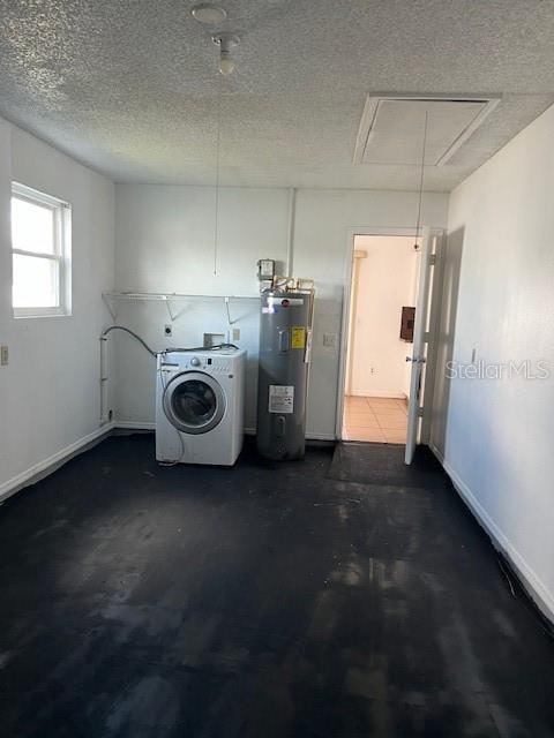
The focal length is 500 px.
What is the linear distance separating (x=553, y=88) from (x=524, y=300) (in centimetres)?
102

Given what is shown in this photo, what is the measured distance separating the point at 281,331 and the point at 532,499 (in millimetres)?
2360

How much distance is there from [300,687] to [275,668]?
133mm

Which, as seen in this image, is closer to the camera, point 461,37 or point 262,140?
point 461,37

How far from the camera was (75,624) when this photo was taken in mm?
2104

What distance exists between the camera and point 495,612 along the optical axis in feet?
7.51

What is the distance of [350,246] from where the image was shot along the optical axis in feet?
15.4

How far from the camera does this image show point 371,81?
93.0 inches

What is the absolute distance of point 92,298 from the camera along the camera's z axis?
4.47 meters

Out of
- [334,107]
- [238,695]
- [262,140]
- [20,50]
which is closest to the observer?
[238,695]

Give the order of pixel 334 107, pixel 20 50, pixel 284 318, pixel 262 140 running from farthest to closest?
pixel 284 318
pixel 262 140
pixel 334 107
pixel 20 50

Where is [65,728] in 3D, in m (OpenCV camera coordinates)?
(-0.68, 1.16, 1.60)

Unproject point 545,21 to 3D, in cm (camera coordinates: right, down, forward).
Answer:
(98, -127, 181)

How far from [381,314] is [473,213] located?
3.42 m

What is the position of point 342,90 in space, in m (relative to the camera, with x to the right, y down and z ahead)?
(0.33, -1.39, 2.48)

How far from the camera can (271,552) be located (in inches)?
109

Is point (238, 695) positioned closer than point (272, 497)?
Yes

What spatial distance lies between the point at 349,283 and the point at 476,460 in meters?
2.08

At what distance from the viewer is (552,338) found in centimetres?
238

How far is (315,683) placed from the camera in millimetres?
1829

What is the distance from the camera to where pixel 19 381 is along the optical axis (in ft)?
11.1

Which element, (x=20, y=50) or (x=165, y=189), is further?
(x=165, y=189)

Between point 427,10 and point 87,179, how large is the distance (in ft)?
10.8
